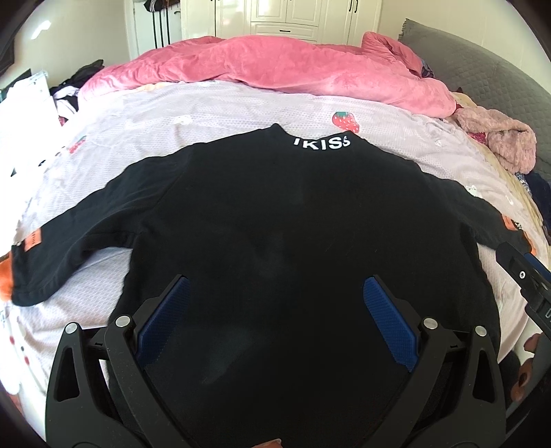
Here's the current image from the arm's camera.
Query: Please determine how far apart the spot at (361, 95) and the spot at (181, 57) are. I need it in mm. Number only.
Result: 569
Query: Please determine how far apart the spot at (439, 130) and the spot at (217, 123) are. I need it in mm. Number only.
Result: 603
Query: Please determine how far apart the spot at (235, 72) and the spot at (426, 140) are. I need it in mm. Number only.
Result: 518
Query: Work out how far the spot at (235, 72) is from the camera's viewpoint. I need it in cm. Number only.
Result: 46.5
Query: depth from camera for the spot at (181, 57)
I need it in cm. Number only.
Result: 49.0
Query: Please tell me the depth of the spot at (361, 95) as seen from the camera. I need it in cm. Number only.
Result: 43.4
